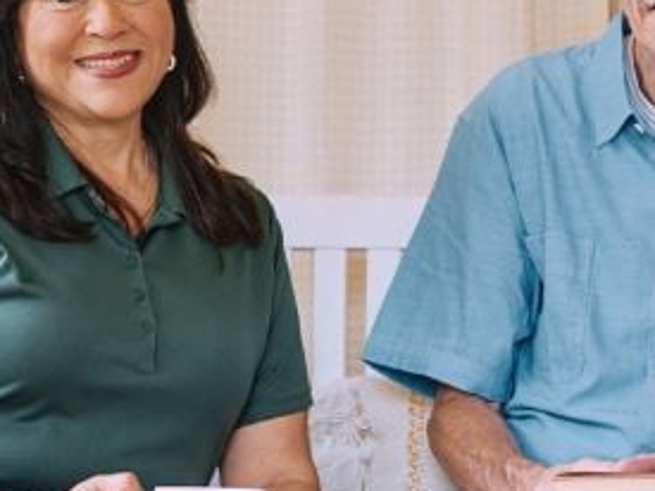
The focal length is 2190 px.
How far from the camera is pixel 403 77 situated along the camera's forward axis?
9.65 feet

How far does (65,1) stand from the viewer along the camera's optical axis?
7.24 feet

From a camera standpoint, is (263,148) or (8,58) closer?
(8,58)

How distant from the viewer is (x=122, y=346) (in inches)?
83.8

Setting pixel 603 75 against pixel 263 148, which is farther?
pixel 263 148

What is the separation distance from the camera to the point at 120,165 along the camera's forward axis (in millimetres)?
2267

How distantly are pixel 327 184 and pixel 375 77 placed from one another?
0.16 metres

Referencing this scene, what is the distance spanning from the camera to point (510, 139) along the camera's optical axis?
2.39 metres

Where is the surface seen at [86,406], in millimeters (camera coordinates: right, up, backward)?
(-233, -156, -2125)

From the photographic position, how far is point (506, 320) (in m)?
2.33

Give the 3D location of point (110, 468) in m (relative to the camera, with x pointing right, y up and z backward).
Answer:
(-0.21, -0.22, -2.13)

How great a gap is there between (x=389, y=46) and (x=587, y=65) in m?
0.58

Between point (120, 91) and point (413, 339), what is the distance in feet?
1.38

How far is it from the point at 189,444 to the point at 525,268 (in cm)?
43

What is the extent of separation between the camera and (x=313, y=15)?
291 cm

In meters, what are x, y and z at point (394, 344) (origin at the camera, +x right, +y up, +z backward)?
(0.07, -0.11, -2.36)

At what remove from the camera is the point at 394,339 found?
2362 mm

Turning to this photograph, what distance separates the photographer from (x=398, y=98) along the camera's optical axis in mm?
2943

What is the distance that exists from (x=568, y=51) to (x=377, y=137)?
0.54 meters

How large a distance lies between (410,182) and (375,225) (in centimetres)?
33
